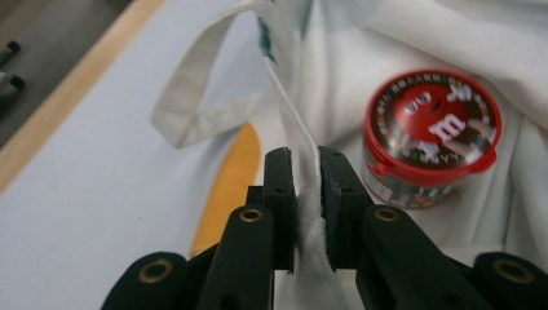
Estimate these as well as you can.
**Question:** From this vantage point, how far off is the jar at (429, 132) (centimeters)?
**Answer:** 13.9

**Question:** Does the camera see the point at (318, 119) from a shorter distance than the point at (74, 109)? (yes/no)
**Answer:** yes

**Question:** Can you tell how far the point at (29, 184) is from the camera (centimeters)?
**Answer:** 30.0

